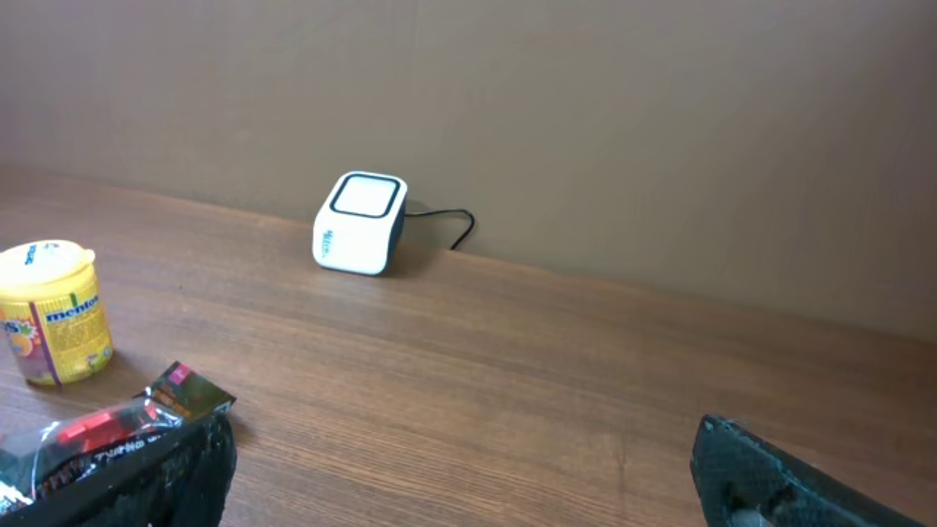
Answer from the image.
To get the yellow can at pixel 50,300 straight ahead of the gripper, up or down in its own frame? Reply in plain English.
The gripper should go down.
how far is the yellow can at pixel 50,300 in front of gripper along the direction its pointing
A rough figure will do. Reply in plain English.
0.20 m ahead.
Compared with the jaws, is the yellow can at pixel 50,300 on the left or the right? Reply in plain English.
From what I can see, left.
